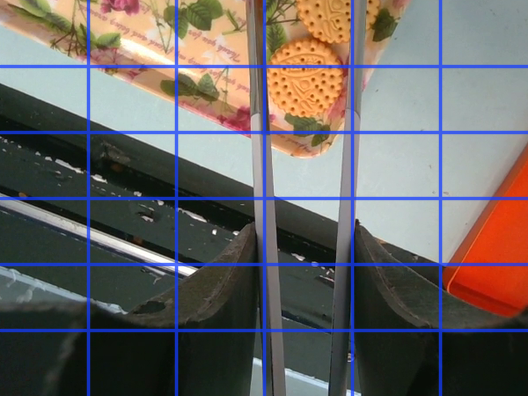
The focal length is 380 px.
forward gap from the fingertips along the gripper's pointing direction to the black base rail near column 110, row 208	9cm
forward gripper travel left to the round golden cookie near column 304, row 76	12cm
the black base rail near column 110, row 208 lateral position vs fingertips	Left by 15cm
